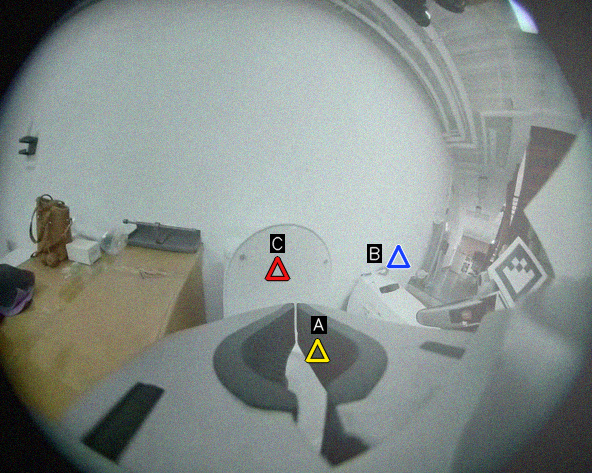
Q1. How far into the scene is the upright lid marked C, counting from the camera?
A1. Approximately 41.4 cm

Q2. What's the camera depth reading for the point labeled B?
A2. Approximately 118.4 cm

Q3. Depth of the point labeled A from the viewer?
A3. Approximately 6.5 cm

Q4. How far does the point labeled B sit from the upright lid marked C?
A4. Approximately 132.9 cm

